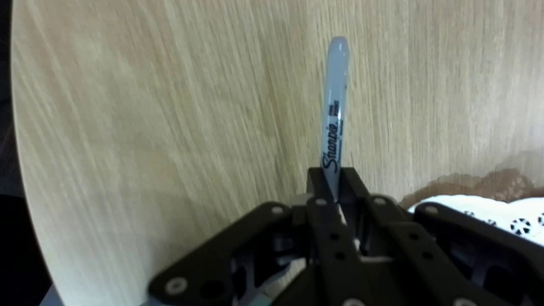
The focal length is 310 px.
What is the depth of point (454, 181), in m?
0.21
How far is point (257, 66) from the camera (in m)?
0.18
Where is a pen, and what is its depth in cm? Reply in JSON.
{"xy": [335, 97], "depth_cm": 15.3}
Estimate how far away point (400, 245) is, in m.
0.09
